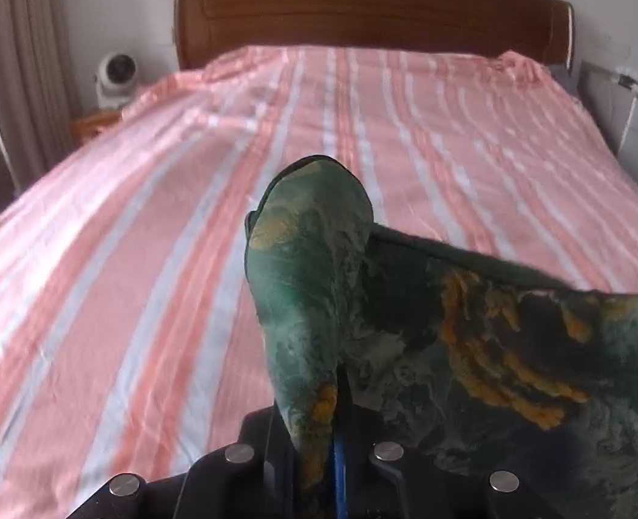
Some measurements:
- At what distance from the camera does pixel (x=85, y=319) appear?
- 383mm.
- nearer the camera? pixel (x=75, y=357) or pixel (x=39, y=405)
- Pixel (x=39, y=405).
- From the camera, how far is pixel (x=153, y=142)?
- 887mm.
